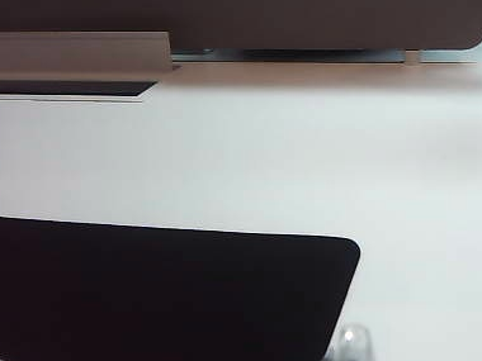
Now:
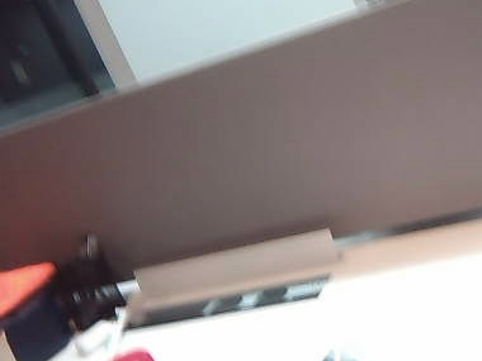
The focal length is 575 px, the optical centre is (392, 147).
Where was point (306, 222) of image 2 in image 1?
[140, 21]
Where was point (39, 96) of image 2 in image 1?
out of view
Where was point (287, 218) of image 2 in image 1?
[117, 11]
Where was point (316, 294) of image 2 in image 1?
[133, 95]
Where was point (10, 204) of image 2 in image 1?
out of view
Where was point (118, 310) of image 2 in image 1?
out of view
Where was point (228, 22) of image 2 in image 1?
out of view
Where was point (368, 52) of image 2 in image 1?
out of view
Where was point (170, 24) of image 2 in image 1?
out of view
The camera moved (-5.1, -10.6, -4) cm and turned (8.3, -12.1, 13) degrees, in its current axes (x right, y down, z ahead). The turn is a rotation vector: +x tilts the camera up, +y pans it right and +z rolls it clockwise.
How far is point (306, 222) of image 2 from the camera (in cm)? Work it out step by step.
Same point in image 1: (140, 21)
Lens distortion: small
Without the rotation = (140, 21) rotated by (-8.3, 12.1, -13) degrees = (265, 153)
Disparity in y = 153 - 222 = -69 px
Pixels from centre = 153 - 147 = 6 px
Depth = (focal length * move down - pixels from centre * move ahead) / disparity = (575 * (-10.6) - 6 * (-4)) / (-69) = (-6095 - (-24)) / (-69) = -6071 / (-69) = 88.0 cm
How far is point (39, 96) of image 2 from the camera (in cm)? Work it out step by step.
Same point in image 1: out of view, so can't triangulate
Depth by eye: about 351.0 cm
